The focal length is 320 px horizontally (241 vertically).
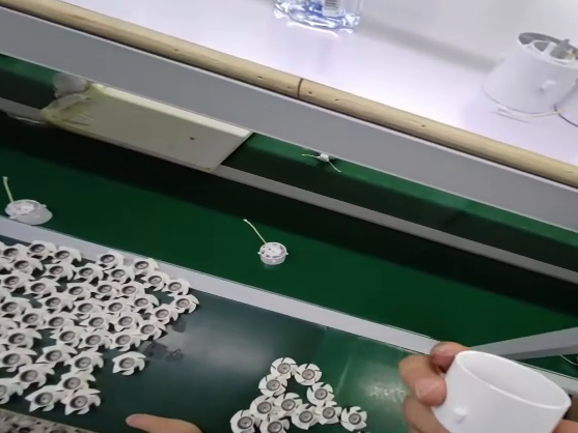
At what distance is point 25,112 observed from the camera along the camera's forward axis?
83.0 centimetres

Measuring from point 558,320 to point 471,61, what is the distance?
851mm

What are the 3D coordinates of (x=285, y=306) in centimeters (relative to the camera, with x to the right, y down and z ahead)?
(-0.9, 21.6, 57.4)

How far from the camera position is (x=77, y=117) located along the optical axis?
86.9cm

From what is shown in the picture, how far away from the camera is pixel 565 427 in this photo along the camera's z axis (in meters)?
0.10

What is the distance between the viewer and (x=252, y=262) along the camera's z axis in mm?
690

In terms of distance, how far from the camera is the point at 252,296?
58.8 cm

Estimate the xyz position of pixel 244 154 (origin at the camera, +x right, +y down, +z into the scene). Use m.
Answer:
(-0.094, -0.182, 0.824)

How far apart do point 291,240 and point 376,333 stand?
0.31 m

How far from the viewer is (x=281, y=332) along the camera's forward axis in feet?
1.81

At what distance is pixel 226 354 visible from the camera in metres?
0.53

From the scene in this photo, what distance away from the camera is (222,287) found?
0.60 m

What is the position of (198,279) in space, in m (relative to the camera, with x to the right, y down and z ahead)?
(-0.160, 0.153, 0.604)

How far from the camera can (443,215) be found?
69.4 cm
